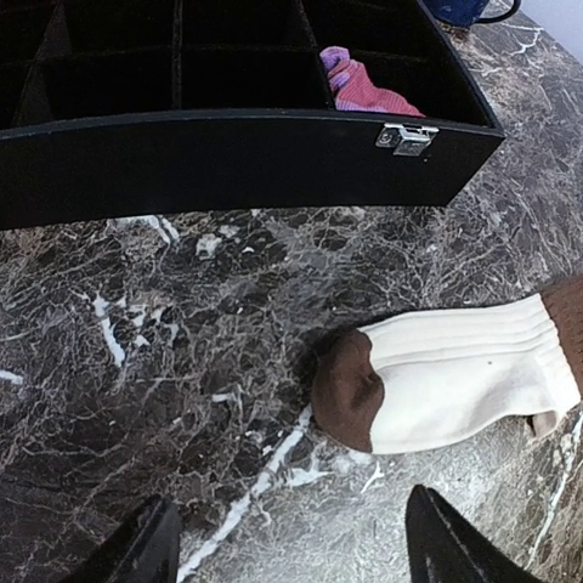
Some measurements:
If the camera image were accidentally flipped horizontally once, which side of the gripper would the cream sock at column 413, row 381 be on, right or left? left
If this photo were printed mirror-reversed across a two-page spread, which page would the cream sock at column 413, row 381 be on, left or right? left
